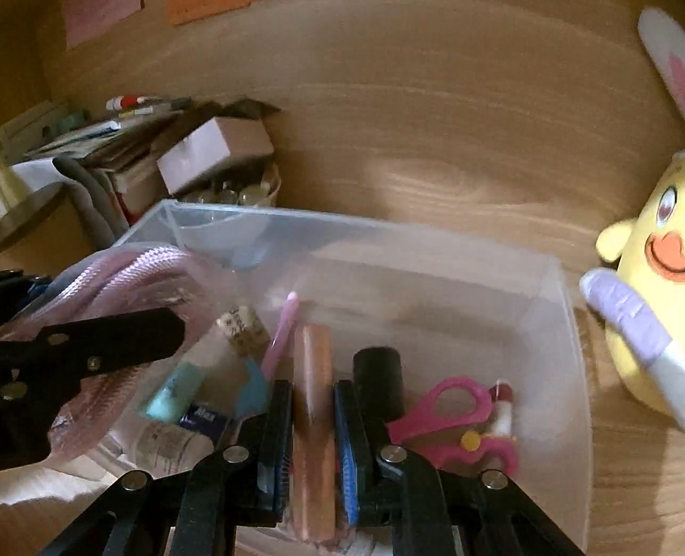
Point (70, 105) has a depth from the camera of 28.3 centimeters.
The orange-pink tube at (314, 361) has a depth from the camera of 12.0 centimeters.
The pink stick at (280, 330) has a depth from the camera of 20.6 centimeters.
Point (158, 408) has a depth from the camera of 15.1 centimeters.
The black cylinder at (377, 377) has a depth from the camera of 15.4 centimeters.
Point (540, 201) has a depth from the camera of 23.6 centimeters.
